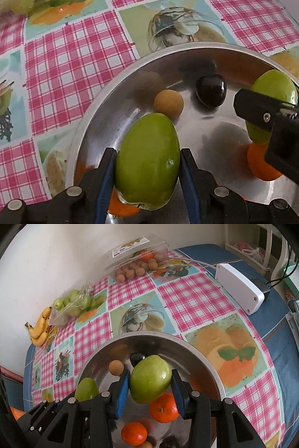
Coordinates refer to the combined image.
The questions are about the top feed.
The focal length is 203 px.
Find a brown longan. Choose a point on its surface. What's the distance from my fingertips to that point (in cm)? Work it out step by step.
Where the fingertips would meet: pixel (144, 152), depth ≈ 13.1 cm
Brown longan: pixel (168, 102), depth ≈ 16.4 cm
Forward = object depth - fingertip depth = 16.4 - 13.1 = 3.3 cm
Right of the fingertips ≈ 1.9 cm
Down from the fingertips ≈ -3.3 cm
Straight-line distance = √(forward² + right² + down²) = √(3.3² + 1.9² + (-3.3)²) = 5.0 cm
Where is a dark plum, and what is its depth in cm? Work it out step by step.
Position in the image: (210, 89)
Edge pixels: (210, 74), (211, 109)
Apparent size = √((211 - 210)² + (109 - 74)²) = 35 px
Actual size ≈ 3.0 cm
Depth = focal length · actual size / apparent size = 203 · 3.0 / 35 = 17.4 cm
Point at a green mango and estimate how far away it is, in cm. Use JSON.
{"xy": [147, 164], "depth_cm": 9.8}
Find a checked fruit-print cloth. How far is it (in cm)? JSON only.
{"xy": [62, 66], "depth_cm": 20.4}
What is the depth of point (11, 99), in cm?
18.9
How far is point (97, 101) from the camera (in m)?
0.15
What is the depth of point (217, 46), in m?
0.17
